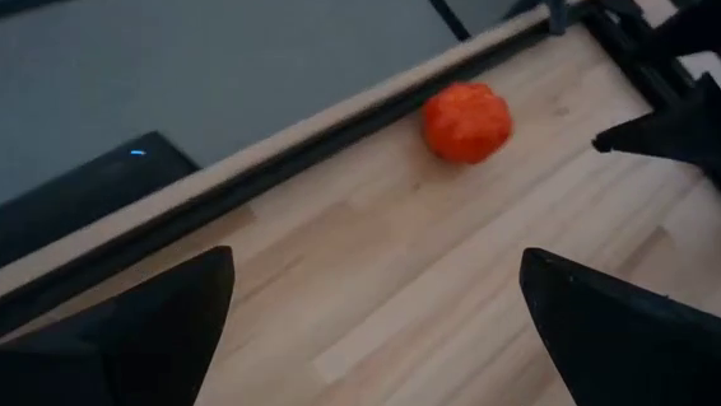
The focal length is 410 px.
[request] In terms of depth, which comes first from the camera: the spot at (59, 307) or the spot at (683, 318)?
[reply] In the comparison between the spot at (59, 307) and the spot at (683, 318), the closer to the camera is the spot at (683, 318).
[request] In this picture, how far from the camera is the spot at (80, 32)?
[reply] Looking through the camera, the spot at (80, 32) is about 33.7 cm away.
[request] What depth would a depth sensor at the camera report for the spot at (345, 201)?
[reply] Seen from the camera, the spot at (345, 201) lies at a depth of 36.0 cm.
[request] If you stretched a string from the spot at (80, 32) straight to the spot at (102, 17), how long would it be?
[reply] Going straight from the spot at (80, 32) to the spot at (102, 17) covers 2.3 cm.
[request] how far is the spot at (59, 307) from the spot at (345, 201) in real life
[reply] The segment joining the spot at (345, 201) and the spot at (59, 307) has a length of 22.3 cm.
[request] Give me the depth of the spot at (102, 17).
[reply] The spot at (102, 17) has a depth from the camera of 34.6 cm.
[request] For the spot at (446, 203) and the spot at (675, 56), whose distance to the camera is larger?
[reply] Seen from the camera, of the spot at (446, 203) and the spot at (675, 56) the further one is the spot at (446, 203).
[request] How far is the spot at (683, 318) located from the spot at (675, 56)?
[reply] The Euclidean distance from the spot at (683, 318) to the spot at (675, 56) measures 29.1 cm.
